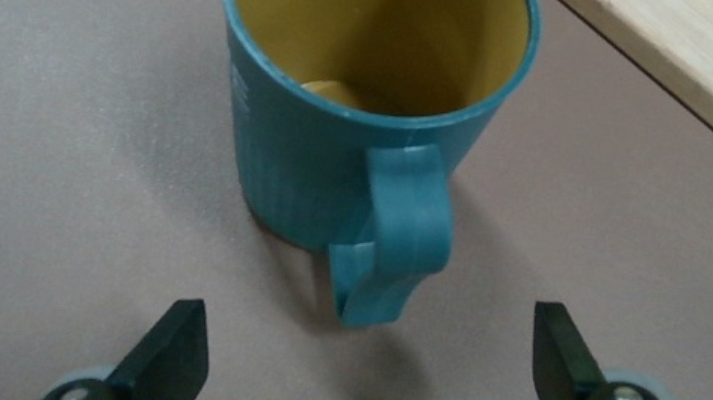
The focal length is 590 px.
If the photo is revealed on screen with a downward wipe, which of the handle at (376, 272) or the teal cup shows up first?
the teal cup

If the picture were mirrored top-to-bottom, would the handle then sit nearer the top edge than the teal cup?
yes

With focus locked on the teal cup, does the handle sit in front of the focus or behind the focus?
in front of the focus

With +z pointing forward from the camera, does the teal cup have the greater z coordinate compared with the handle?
yes

